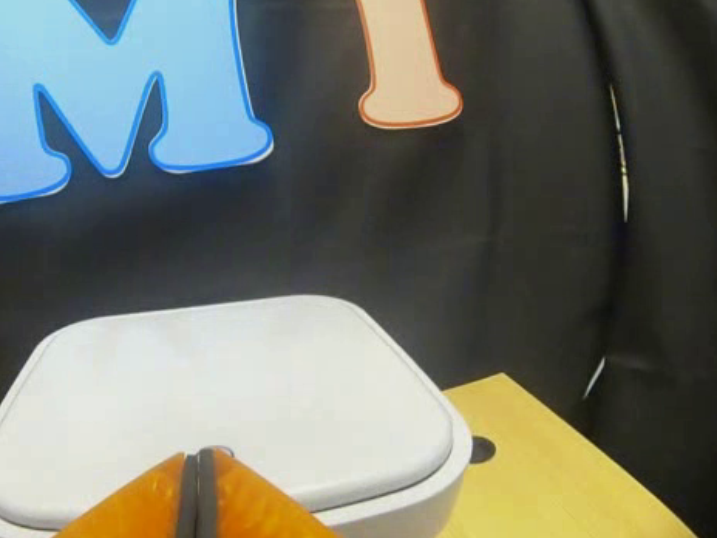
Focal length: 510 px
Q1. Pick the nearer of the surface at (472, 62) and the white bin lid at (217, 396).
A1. The white bin lid at (217, 396), by the look of it.

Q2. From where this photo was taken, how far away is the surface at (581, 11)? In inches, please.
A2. That's 26.7 in.

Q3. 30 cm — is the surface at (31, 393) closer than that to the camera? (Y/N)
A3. Y.

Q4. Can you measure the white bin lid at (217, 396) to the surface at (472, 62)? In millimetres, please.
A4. Just about 624 mm.

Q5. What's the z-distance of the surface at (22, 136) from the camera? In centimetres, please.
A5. The depth is 41.1 cm.

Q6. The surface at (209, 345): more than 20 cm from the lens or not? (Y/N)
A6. Y.

